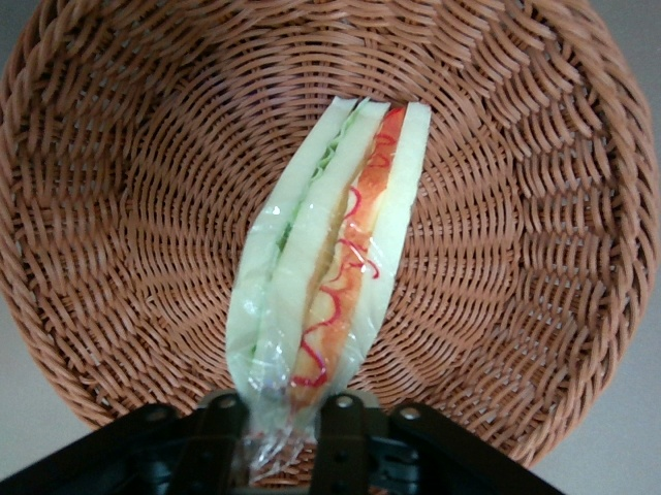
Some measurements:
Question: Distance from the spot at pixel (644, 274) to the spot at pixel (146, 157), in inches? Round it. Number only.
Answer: 10

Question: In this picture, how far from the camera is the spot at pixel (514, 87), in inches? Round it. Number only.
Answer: 7

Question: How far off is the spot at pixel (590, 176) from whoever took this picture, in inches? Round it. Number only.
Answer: 7

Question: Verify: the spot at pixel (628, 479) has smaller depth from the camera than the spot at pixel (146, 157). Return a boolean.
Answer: False

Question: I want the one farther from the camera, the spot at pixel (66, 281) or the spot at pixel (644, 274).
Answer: spot at pixel (66, 281)

